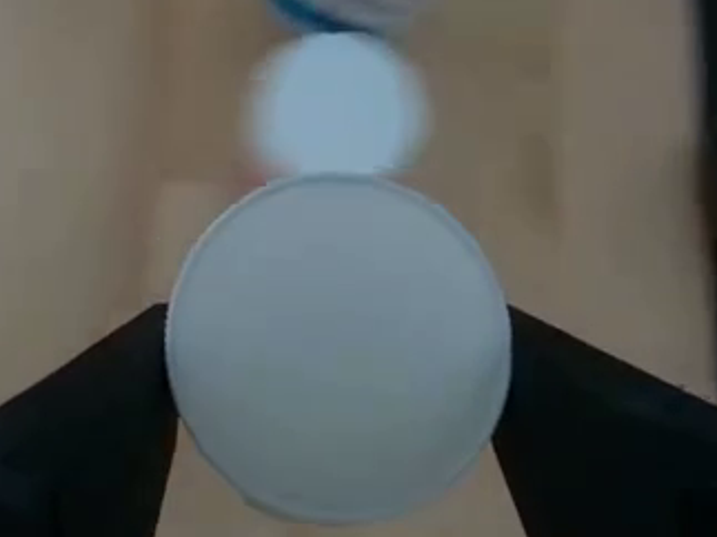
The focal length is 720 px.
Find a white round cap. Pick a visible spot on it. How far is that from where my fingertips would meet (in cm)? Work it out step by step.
Where the fingertips would meet: at (337, 345), depth ≈ 11.0 cm
White round cap: at (338, 347), depth ≈ 9.0 cm
Ahead = object depth - fingertip depth = 9.0 - 11.0 = -2.0 cm
Right of the fingertips ≈ -0.2 cm
Down from the fingertips ≈ -0.3 cm
Straight-line distance = √(ahead² + right² + down²) = √((-2.0)² + (-0.2)² + (-0.3)²) = 2.0 cm
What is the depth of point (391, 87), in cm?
17.0
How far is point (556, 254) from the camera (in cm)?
25.1
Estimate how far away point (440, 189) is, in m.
0.250
